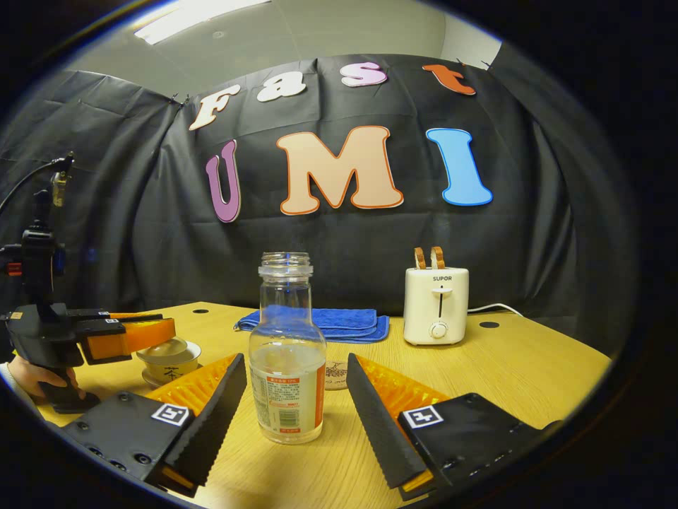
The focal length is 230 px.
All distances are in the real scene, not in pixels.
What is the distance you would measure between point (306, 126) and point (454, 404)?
88.5 cm

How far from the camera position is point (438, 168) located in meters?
0.61

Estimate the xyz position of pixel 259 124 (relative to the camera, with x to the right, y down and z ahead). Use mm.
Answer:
(-299, -614, 740)

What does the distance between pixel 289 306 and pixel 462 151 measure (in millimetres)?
757

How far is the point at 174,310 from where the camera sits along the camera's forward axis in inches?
24.38

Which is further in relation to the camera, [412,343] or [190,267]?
[190,267]

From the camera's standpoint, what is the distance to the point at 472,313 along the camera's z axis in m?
0.60

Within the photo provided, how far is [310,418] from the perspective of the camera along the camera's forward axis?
0.13m

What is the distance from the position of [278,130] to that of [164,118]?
888 millimetres

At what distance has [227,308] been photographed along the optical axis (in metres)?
0.72

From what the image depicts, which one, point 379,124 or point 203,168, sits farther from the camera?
point 203,168

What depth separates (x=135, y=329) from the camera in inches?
6.45

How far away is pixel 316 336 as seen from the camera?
0.15m

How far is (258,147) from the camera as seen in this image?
0.73m

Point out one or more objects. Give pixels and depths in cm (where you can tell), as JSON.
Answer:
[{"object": "white teacup", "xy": [175, 367], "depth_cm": 17.8}, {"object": "clear water bottle", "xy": [287, 367]}, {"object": "coaster", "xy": [335, 372], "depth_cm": 27.3}]

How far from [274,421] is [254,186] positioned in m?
0.79

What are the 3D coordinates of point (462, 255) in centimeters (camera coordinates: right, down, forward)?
(37.4, 0.1, 60.1)

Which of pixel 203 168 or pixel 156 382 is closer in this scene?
pixel 156 382
